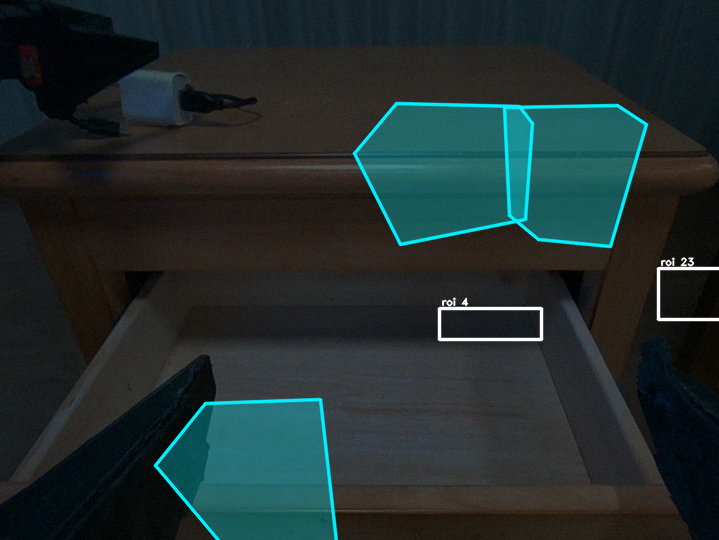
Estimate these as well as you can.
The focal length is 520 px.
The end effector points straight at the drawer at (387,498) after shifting 0.00 m left and 0.14 m down.
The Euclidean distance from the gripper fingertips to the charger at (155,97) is 0.35 m.
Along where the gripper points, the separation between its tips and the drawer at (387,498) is 0.07 m.
